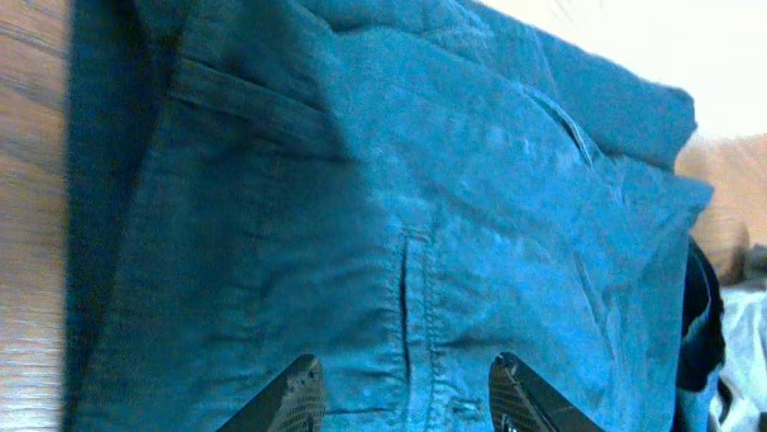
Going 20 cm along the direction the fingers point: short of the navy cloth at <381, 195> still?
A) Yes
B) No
B
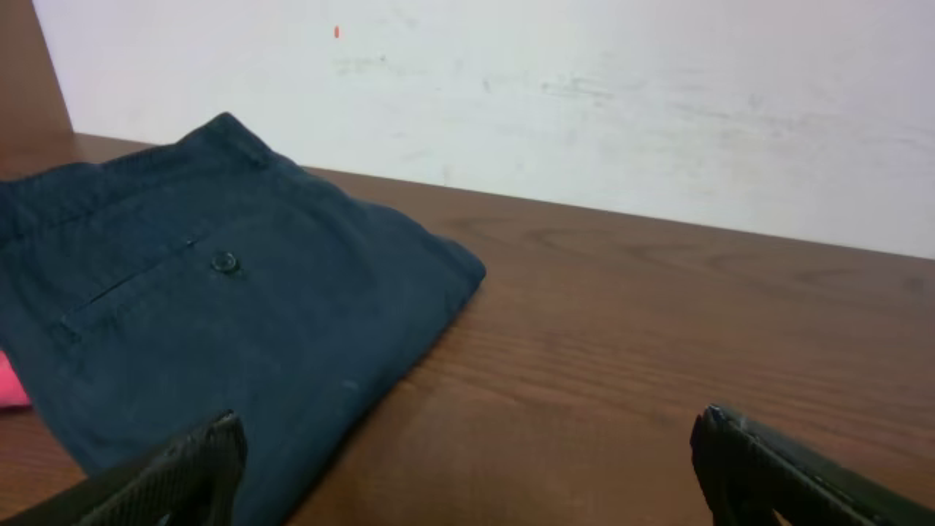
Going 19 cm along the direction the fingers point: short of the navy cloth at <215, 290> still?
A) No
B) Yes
A
